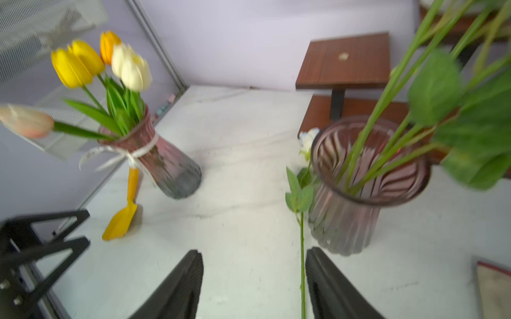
- measured depth of the yellow tulip at (110, 40): 26.9 centimeters
- alignment offset from the tool axis to the yellow tulip at (110, 40): 21.6 centimeters left and 11.3 centimeters up
